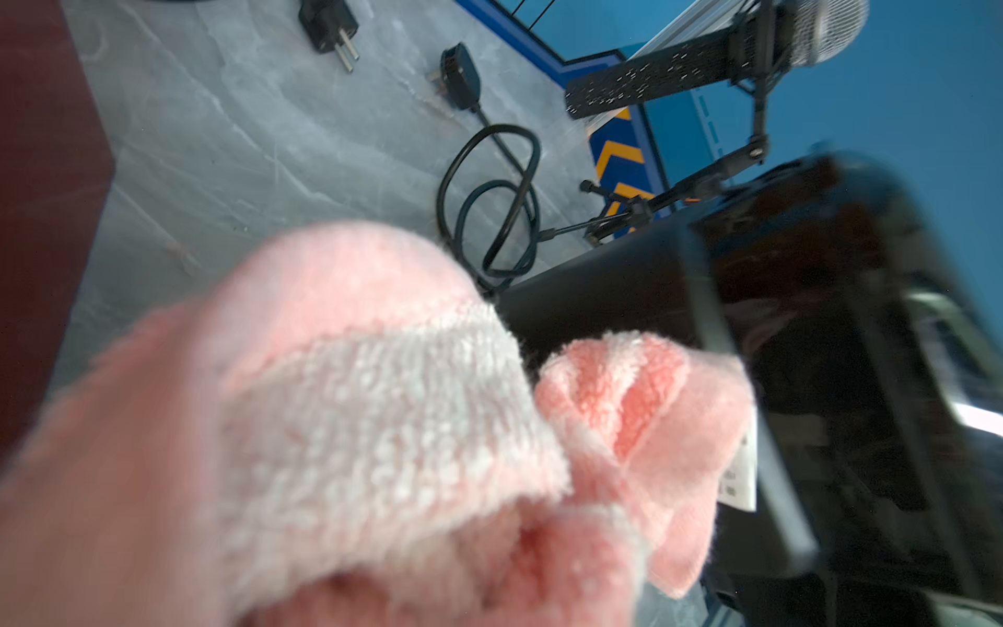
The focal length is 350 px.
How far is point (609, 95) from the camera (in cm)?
37.3
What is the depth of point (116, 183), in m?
0.167
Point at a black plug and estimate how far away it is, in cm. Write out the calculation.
Location: (329, 22)
Endpoints: (312, 43), (356, 20)
Span in the image = √((356 - 312)² + (43 - 20)²) = 50 px
Real span ≈ 3.6 cm
Distance = focal length · real span / span in the image = 350 · 3.6 / 50 = 25.2 cm
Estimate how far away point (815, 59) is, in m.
0.276
